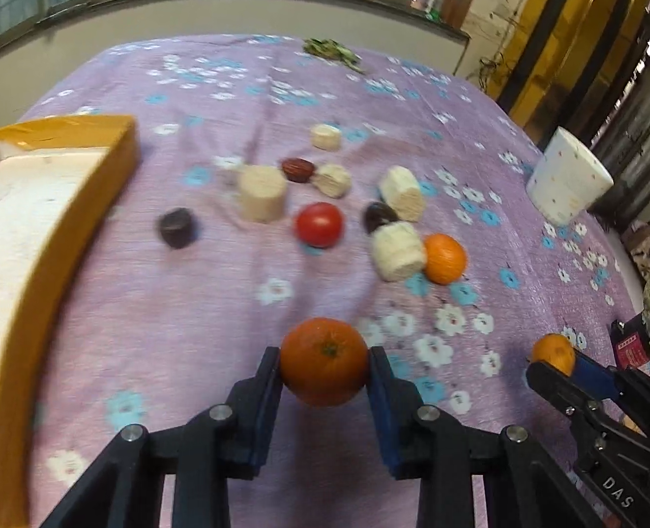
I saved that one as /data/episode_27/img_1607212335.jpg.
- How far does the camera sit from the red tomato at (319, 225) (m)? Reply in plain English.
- About 0.185m from the camera.
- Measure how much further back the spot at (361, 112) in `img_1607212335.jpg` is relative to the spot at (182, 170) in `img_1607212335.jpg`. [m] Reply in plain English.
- That's about 0.120m.
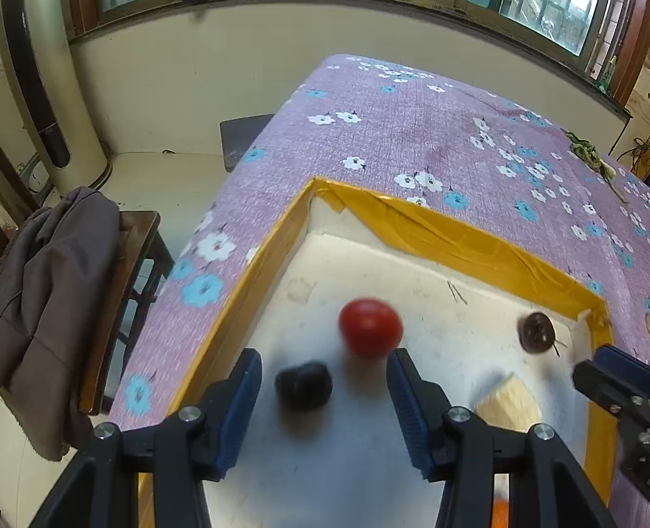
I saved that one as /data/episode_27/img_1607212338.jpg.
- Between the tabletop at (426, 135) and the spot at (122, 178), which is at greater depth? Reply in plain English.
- The spot at (122, 178) is further away.
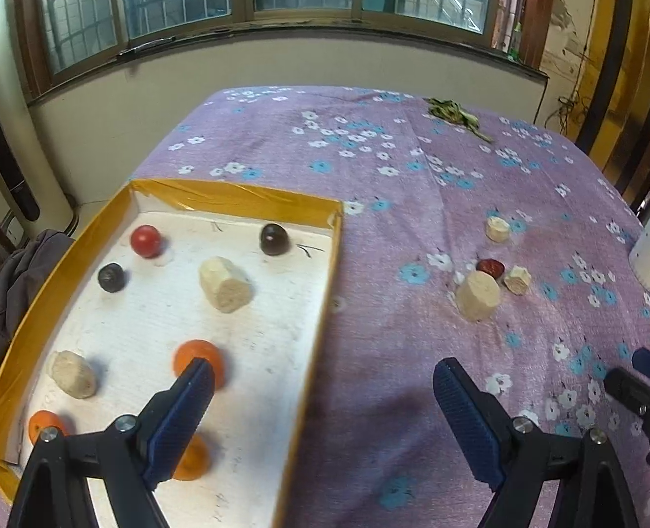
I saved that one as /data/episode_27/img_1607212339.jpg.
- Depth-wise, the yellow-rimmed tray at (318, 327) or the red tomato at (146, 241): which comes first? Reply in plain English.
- Going with the yellow-rimmed tray.
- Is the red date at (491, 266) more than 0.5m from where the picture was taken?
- no
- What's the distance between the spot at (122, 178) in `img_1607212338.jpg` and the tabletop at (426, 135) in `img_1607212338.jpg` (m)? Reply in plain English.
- Somewhere around 1.644m.
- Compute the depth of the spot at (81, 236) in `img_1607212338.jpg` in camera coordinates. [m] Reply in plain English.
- 0.443m from the camera.
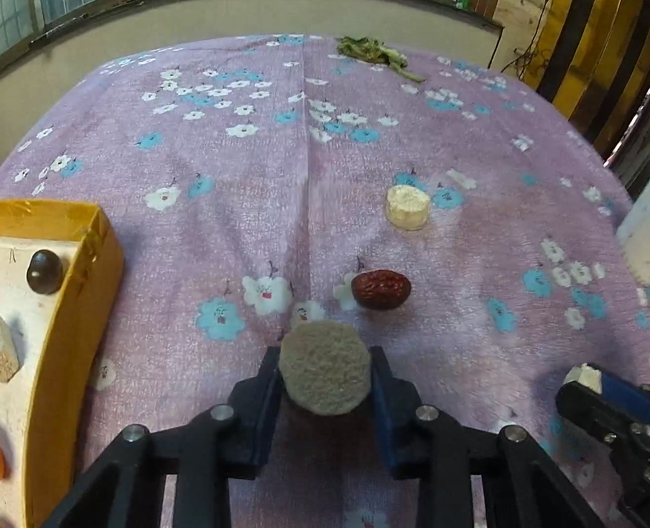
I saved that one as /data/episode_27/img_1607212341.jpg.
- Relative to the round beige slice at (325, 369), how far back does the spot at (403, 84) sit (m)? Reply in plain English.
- 0.228m.
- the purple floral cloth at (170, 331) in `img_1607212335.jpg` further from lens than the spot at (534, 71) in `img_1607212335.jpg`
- no
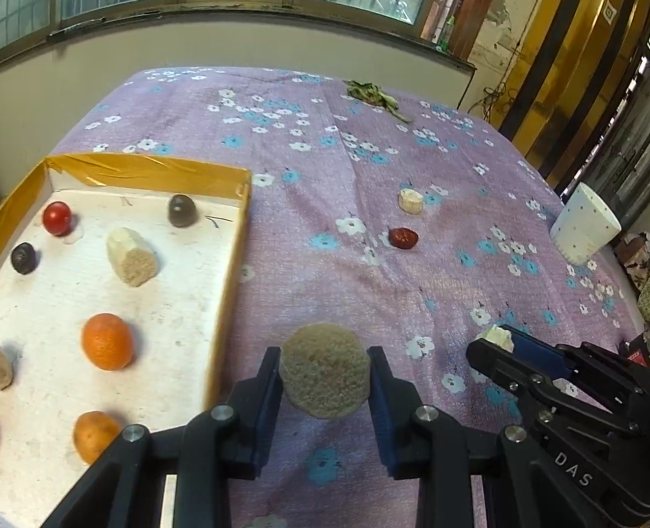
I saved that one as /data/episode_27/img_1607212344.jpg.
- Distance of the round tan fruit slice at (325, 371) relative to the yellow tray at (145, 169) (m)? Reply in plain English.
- Roughly 0.236m in a straight line.
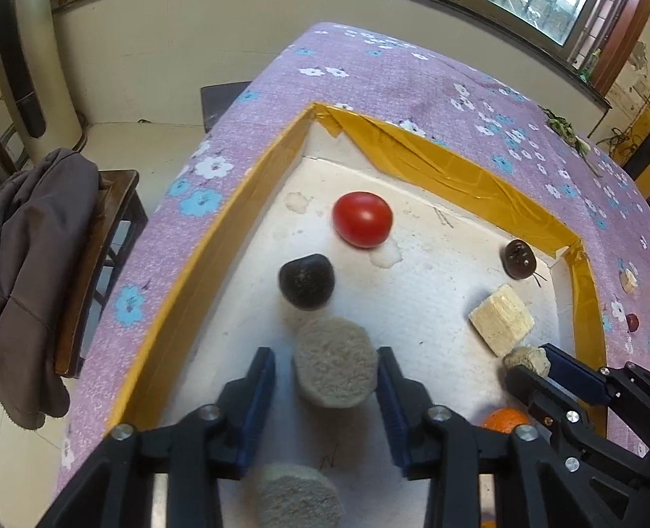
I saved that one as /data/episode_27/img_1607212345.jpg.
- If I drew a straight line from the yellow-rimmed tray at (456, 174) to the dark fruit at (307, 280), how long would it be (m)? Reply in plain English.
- Estimated: 0.127m.
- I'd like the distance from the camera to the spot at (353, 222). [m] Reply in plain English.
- 0.150m or so.
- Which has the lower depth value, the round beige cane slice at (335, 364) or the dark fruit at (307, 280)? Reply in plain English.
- The round beige cane slice is closest.
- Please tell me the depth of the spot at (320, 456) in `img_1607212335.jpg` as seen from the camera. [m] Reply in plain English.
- 0.125m.
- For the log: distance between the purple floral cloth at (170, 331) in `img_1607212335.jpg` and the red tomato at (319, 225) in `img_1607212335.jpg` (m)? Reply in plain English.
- Just about 0.107m.
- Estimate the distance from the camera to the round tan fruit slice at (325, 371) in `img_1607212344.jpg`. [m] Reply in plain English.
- Its depth is about 0.096m.
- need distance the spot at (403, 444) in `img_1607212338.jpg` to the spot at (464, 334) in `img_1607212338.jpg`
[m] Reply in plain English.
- 0.075m or so.
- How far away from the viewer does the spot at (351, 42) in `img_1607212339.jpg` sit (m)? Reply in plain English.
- The depth is 0.961m.
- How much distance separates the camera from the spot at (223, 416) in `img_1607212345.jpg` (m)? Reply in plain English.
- 0.073m.
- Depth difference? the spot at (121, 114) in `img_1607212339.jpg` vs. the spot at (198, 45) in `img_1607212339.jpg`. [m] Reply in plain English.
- About 0.182m further away.
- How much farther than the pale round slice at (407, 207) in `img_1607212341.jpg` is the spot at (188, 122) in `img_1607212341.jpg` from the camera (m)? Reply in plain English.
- That's about 0.063m.
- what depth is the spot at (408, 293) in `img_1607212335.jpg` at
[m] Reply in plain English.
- Depth: 0.193m.
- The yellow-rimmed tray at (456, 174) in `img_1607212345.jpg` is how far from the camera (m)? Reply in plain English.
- Roughly 0.182m.
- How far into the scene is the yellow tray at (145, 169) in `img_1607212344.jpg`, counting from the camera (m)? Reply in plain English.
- Its depth is about 0.224m.
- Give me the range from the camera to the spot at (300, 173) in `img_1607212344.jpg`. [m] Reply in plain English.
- Approximately 0.303m.
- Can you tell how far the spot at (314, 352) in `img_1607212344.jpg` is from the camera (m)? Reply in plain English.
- Roughly 0.099m from the viewpoint.
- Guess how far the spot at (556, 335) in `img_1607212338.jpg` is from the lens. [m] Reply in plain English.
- Its depth is about 0.171m.
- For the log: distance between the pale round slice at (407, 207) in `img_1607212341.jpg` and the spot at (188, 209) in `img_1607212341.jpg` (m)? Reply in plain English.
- roughly 0.133m
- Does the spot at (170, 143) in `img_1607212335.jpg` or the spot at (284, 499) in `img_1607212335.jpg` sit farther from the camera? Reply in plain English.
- The spot at (170, 143) in `img_1607212335.jpg` is deeper.
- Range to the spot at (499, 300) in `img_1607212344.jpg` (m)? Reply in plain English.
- Approximately 0.259m.
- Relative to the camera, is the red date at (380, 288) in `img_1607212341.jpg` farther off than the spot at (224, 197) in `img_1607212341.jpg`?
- no
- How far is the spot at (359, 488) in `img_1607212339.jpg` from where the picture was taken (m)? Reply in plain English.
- 0.142m.
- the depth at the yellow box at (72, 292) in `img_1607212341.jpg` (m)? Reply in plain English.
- Somewhere near 0.098m.
